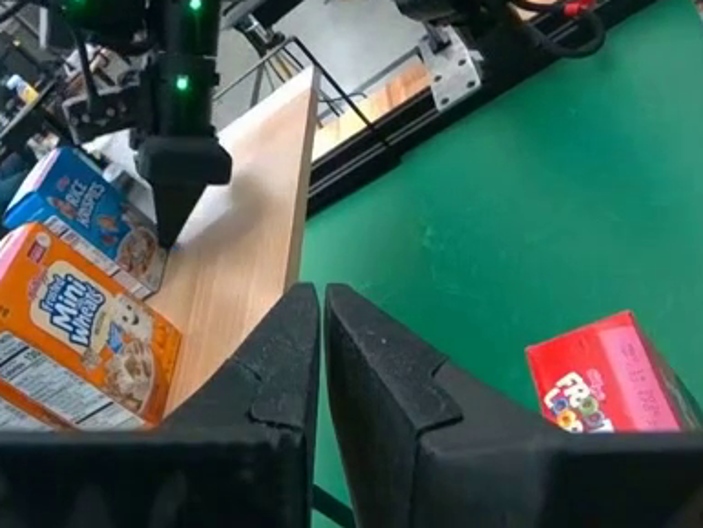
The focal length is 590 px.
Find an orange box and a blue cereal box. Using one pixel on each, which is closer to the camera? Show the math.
Orange box: pixel (52, 327), depth ≈ 31.2 cm
Blue cereal box: pixel (68, 200), depth ≈ 44.7 cm
Comparison: 31.2 < 44.7
Closer: orange box
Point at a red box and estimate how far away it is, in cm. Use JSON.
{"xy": [612, 390], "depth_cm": 20.3}
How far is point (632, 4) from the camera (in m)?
0.52
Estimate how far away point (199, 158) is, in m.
0.39
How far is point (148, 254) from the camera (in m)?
0.48
